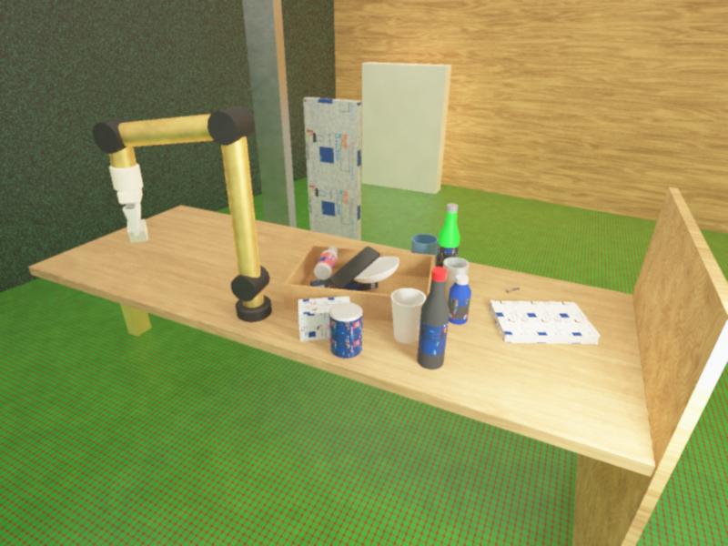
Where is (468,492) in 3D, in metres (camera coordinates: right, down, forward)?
(0.346, 0.731, 1.484)

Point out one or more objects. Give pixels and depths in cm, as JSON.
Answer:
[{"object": "bowl", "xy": [379, 268], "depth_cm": 128.1}, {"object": "bottle", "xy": [460, 300], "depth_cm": 110.0}, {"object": "cup", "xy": [407, 314], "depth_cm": 101.3}, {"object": "can", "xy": [346, 330], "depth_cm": 96.8}]

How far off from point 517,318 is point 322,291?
496 millimetres

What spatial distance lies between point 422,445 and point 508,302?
747 millimetres

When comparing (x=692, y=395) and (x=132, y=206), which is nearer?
(x=692, y=395)

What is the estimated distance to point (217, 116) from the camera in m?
0.906

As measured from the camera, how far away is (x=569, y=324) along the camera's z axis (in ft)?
3.607

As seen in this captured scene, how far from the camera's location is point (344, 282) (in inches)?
46.74

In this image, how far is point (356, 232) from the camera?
2.739 metres

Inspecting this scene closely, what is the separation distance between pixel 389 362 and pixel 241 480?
2.830ft

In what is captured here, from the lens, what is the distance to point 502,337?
3.565 feet

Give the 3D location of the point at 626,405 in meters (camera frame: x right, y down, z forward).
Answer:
(0.524, 0.264, 0.890)

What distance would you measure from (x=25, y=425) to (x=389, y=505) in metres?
1.426

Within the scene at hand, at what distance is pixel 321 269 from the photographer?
1232mm

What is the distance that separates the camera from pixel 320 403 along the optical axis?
1836mm

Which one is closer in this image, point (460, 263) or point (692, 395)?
point (692, 395)

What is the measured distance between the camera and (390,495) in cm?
147.2
